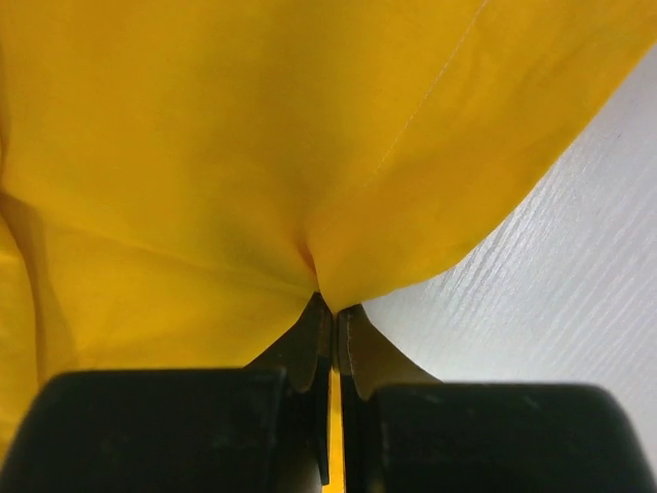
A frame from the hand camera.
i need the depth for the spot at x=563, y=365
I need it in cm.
15.4
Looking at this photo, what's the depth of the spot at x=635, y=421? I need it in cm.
16.5
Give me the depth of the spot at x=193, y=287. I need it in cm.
15.0
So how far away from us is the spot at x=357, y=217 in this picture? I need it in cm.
13.7
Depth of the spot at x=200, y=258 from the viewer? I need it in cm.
14.5
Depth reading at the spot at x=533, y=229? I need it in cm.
13.3
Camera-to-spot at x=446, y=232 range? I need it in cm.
13.5
